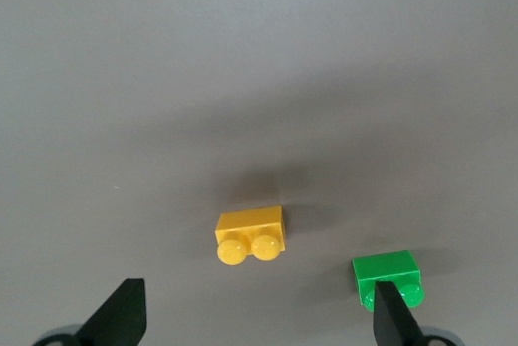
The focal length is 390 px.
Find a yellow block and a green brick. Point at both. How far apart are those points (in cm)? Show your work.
Yellow block: at (248, 232), depth ≈ 35.9 cm
Green brick: at (396, 267), depth ≈ 39.0 cm
Gap across the image ≈ 15.3 cm
Depth gap = 39.0 - 35.9 = 3.1 cm
Distance = sqrt(gap across the image^2 + depth gap^2) = sqrt(15.3^2 + 3.1^2) = 15.6 cm
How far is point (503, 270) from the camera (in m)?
0.424
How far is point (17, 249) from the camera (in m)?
0.410
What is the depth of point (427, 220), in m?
0.404
